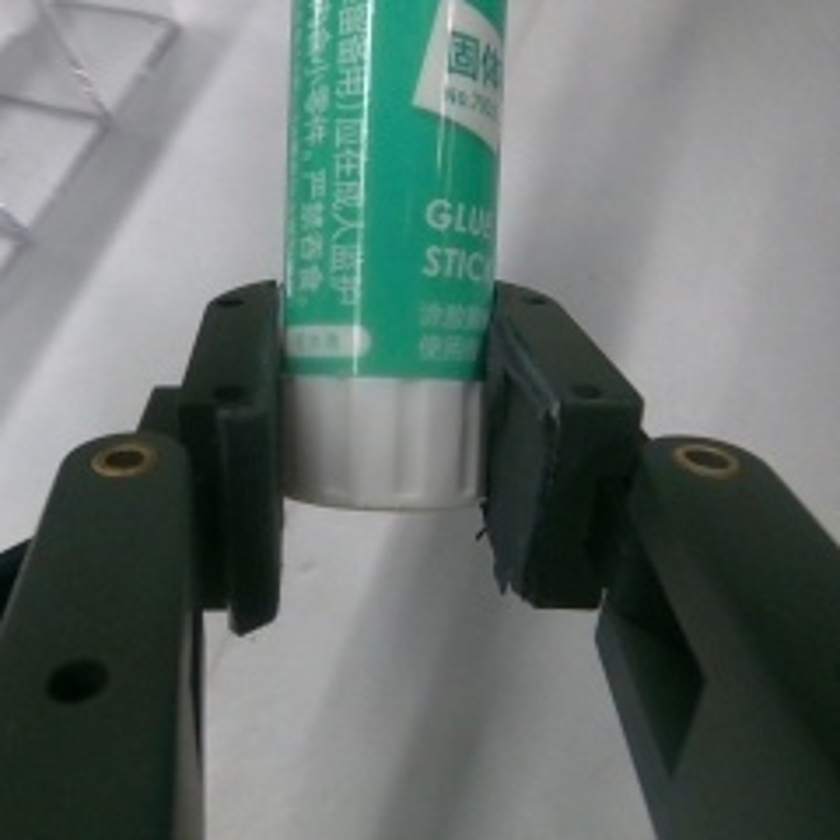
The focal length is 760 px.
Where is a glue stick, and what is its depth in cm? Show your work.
Pixel: (397, 61)
Endpoints: (288, 248), (494, 256)
Size in the image = √((494 − 288)² + (256 − 248)²) = 206 px
Physical size ≈ 1.9 cm
Depth = focal length × physical size / size in the image = 760 × 1.9 / 206 = 7.0 cm
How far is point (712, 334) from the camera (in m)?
0.138
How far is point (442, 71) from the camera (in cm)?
6.6
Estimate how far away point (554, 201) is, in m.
0.158
